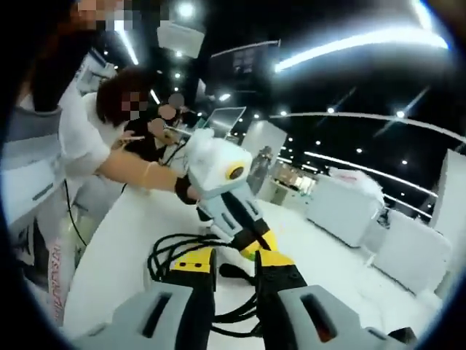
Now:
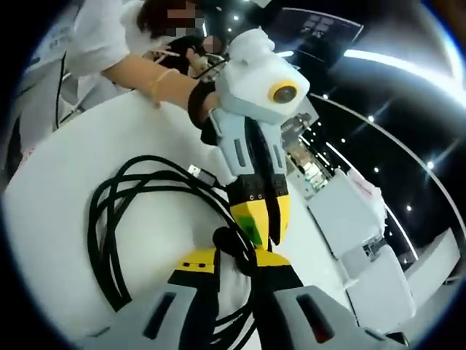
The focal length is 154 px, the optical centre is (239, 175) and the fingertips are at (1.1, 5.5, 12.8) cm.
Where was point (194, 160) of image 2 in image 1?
[195, 226]
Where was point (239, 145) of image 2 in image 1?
[226, 216]
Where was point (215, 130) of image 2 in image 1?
[207, 215]
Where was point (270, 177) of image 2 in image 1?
[253, 225]
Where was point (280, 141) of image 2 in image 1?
[250, 191]
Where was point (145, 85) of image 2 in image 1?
[134, 180]
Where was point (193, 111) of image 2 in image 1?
[180, 193]
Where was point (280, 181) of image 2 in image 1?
[260, 224]
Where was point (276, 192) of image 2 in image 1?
[260, 233]
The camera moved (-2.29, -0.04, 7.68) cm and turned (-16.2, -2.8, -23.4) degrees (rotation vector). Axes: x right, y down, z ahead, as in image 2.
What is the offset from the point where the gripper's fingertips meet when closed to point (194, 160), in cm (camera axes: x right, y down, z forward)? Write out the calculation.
In image 1: (195, 226)
Lens distortion: small
Corrected for the turn = (195, 226) rotated by (16.2, 2.8, 23.4) degrees = (197, 163)
Shift in x = 197 − 194 = 3 px, too small to triangulate
Estimated depth ≈ 20.6 cm
Right of the camera ≈ -6.3 cm
Down from the camera ≈ -2.0 cm
From the fingertips = (right, down, depth) − fingertips = (-6.3, -2.0, 20.6) − (1.1, 5.5, 12.8) = (-7.4, -7.5, 7.8) cm
Between the fingers? no
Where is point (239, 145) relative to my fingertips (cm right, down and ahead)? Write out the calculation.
In image 1: (226, 216)
Lens distortion: too large to triangulate
Estimated depth ≈ 13.3 cm
Right of the camera = (x − centre x) × depth / focal length = (239 − 239) × 13.3 / 154 = 0.0 cm
Down from the camera = (y − centre y) × depth / focal length = (145 − 175) × 13.3 / 154 = -2.6 cm
From the fingertips = (right, down, depth) − fingertips = (0.0, -2.6, 13.3) − (1.1, 5.5, 12.8) = (-1.1, -8.1, 0.5) cm
Between the fingers? no
